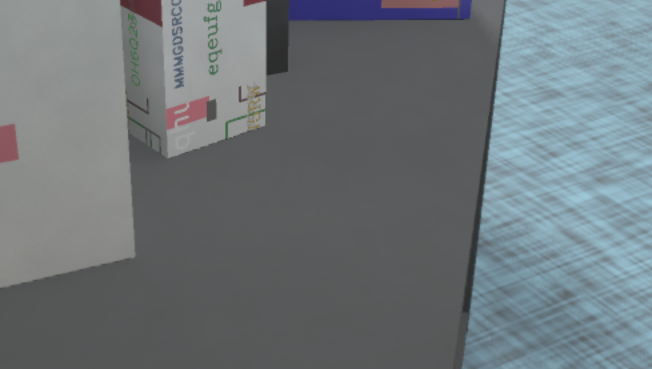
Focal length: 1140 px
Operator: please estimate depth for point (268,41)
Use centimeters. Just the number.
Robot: 42.2
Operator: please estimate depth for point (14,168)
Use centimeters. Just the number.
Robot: 28.7
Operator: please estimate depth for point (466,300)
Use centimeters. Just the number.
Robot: 67.4
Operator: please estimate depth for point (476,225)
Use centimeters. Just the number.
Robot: 64.9
